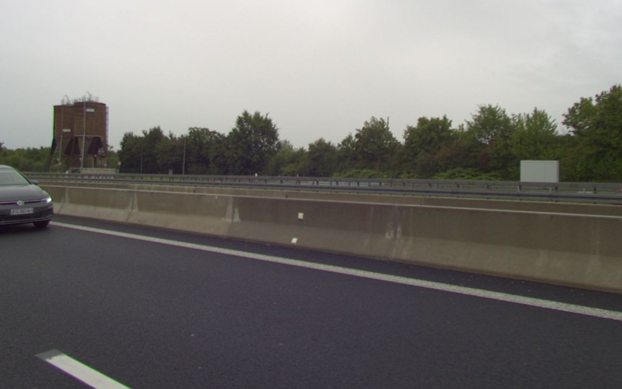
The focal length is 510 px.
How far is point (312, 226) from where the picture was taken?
851 cm

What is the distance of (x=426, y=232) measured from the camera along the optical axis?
288 inches

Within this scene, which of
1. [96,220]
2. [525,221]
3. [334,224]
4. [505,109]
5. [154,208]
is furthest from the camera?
[505,109]

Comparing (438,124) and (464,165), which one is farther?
(438,124)

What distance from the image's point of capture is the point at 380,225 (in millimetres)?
7760

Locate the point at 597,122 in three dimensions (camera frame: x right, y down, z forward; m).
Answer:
(31.88, -7.90, 58.21)

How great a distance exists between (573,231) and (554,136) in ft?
222

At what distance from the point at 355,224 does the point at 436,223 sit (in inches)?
51.9

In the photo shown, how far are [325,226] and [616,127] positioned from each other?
59.9 m

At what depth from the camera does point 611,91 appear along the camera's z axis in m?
59.0

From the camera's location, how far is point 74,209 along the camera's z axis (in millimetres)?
13561

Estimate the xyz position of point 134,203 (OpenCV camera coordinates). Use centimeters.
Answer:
(-424, 21, 1191)

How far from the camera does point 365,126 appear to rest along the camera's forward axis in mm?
60862

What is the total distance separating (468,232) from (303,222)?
9.19ft

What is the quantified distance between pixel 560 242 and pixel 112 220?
980cm

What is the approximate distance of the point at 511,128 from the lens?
71160 millimetres

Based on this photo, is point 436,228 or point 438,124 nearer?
point 436,228

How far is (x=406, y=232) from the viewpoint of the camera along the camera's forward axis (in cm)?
751

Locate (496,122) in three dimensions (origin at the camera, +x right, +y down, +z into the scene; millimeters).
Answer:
(25927, -9897, 72180)

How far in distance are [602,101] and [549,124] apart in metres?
7.72

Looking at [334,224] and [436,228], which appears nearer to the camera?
[436,228]

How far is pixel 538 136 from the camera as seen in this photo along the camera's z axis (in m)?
66.4

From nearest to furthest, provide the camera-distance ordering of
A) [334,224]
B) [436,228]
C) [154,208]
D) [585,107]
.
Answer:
[436,228], [334,224], [154,208], [585,107]
